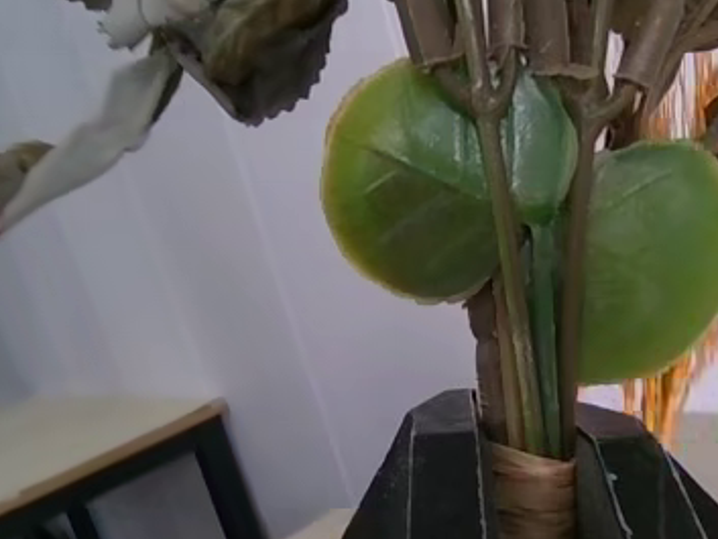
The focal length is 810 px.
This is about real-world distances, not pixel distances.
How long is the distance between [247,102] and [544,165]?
62 millimetres

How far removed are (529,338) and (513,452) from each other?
0.012 m

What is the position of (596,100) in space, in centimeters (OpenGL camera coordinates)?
(2.5, 1.8, -8.4)

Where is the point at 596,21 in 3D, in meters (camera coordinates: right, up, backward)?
(0.025, 0.026, -0.085)

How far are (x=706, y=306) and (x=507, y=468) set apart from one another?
3.0 centimetres

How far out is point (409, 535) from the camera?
65 mm

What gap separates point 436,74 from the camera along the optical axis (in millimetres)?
89

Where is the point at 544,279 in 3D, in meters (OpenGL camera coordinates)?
(0.020, -0.001, -0.084)

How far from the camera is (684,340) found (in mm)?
85

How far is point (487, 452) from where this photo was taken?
0.247 feet

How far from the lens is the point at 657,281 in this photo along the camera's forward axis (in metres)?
0.084

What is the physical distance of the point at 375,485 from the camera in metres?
0.074

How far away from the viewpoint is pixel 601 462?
0.073m

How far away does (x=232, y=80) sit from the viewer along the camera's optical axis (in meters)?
0.129

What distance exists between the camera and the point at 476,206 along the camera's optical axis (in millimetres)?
87
